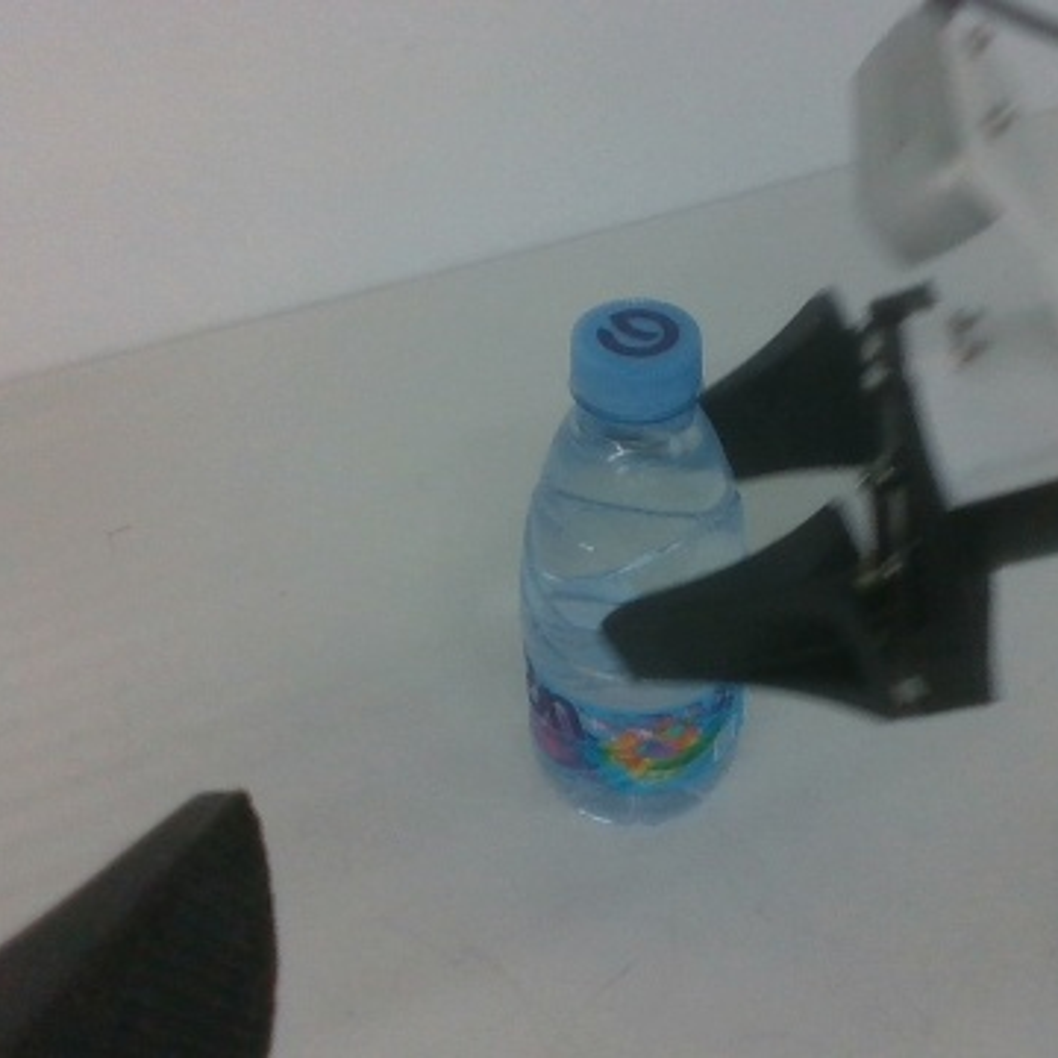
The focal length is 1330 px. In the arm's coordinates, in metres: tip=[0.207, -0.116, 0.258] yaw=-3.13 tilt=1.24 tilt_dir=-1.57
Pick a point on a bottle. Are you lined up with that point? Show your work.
Bottle: at (630, 559)
Spot straight below the gripper: below the image
Error right in the image: about -0.004 m
Error up in the image: about 0.186 m
Image right, in the arm's axes = (cos(yaw), sin(yaw)) = (cos(-3.13), sin(-3.13)) = (-1.000, -0.012)
Image up, in the arm's axes = (-sin(yaw), cos(yaw)) = (0.012, -1.000)
Move = error right * image right + error up * image up = -0.004 * (-1.000, -0.012) + 0.186 * (0.012, -1.000) = (0.006, -0.186) m
Goal = tip + move = (0.207, -0.116) + (0.006, -0.186) = (0.213, -0.302) m
Length of the move = sqrt(0.006^2 + (-0.186)^2) = 0.186 m
Lined up (within 0.02 m)? 0.186 >= 0.02, so no
